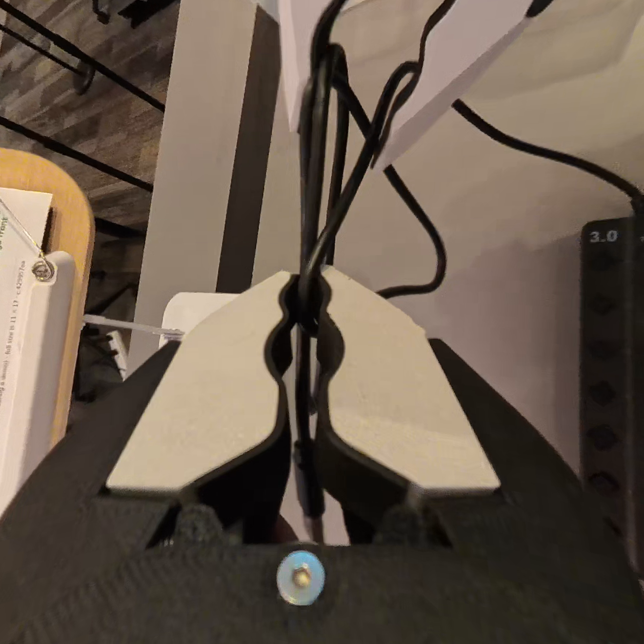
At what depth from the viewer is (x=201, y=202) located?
0.421 metres

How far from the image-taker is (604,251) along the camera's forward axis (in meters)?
0.211

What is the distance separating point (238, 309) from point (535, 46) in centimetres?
28.3

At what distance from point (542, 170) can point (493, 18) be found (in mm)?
170

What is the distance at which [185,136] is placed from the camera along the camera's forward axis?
450 millimetres

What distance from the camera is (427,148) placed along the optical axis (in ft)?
0.945

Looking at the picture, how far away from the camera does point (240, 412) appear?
2.98 inches

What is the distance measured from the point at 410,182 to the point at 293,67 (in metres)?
0.184

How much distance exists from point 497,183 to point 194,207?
0.308 meters

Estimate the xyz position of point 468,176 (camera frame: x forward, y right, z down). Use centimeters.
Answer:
(27.1, 10.0, -10.1)

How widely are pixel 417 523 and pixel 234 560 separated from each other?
27mm

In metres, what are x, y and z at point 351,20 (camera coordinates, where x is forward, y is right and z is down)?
(0.336, 0.025, -0.266)

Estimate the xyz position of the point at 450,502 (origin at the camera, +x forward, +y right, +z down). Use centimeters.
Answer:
(6.4, 2.0, 2.8)

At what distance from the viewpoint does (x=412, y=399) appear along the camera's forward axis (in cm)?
8.0

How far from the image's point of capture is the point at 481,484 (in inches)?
2.59

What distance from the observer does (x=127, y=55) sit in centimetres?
216.9

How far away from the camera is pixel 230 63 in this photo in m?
0.419
